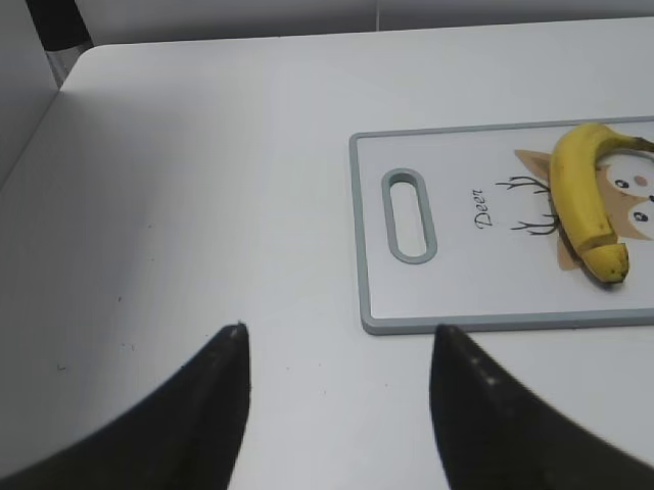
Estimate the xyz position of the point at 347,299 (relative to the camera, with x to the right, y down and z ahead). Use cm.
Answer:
(1.4, 5.7, 39.5)

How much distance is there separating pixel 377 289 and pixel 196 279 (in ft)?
0.488

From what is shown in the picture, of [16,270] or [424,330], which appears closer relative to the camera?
[424,330]

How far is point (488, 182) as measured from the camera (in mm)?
464

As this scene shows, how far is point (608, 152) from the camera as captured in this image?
47.9 cm

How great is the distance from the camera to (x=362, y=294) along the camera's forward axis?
1.292ft

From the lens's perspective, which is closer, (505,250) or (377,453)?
(377,453)

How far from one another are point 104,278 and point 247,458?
19.6cm

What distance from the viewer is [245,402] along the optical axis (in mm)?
117

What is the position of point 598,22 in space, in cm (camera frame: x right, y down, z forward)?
(33.6, -25.8, 63.6)

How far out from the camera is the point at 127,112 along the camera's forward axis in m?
0.561

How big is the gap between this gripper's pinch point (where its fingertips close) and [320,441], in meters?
0.234

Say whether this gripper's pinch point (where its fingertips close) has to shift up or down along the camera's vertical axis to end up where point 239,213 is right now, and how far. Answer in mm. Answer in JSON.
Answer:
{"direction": "up", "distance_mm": 45}

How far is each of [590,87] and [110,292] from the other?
52.5cm

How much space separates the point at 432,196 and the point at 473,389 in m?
0.378

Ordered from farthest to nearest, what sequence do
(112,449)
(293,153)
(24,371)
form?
1. (293,153)
2. (24,371)
3. (112,449)

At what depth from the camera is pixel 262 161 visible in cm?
50.0

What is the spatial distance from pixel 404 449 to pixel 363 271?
139 mm

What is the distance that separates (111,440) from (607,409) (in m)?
0.349

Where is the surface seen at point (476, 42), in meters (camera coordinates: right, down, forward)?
(0.179, -0.228, 0.621)

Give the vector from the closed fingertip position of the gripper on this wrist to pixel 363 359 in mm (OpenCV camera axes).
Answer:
(21, 63, 243)

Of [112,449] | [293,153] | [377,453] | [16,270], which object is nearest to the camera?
[112,449]

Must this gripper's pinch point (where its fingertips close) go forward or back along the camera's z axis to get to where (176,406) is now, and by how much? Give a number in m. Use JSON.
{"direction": "back", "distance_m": 0.038}

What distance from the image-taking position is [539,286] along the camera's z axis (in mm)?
391

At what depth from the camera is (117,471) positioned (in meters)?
0.064

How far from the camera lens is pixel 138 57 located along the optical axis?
0.633 metres

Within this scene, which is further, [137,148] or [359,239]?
[137,148]
